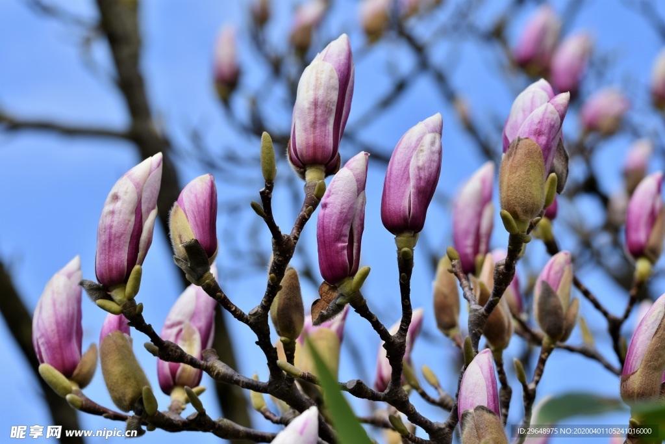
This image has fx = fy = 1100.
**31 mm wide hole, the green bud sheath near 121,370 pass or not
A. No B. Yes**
B.

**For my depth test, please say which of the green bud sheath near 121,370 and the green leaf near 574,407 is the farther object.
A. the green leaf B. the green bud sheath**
B.

